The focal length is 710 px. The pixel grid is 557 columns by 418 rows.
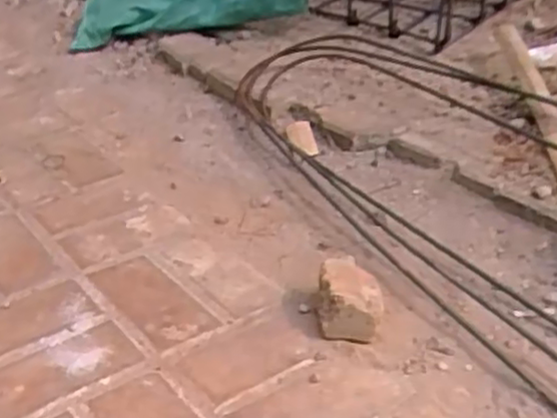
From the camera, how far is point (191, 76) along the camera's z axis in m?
1.478

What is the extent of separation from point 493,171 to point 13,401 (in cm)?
73.7

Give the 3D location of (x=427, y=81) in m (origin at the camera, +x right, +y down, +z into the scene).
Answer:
(0.261, -0.224, 1.318)

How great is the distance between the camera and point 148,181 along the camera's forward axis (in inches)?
46.77

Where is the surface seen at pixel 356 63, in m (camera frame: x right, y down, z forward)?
(0.146, -0.277, 1.408)

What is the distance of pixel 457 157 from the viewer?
1.106m

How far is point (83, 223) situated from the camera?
3.511 feet

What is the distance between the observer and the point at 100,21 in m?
1.694

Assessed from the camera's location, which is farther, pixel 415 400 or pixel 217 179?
pixel 217 179

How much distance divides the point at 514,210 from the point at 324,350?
0.360m

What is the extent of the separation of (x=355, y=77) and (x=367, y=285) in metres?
0.646

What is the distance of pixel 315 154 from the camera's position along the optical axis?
1.178m

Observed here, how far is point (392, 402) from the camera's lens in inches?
29.91

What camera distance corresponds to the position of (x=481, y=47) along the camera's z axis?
149.1 cm

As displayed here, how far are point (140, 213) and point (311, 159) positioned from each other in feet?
0.945

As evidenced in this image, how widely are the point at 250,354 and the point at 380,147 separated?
493 mm

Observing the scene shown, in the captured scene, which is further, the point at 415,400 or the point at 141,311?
the point at 141,311

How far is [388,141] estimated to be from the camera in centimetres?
117.9

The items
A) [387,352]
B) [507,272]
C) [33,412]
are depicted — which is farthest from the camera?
[507,272]

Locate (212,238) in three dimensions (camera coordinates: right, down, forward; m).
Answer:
(-0.096, 0.042, 1.031)

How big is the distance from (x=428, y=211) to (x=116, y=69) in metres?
0.825

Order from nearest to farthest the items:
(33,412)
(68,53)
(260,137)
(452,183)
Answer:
(33,412)
(452,183)
(260,137)
(68,53)

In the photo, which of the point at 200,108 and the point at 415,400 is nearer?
the point at 415,400
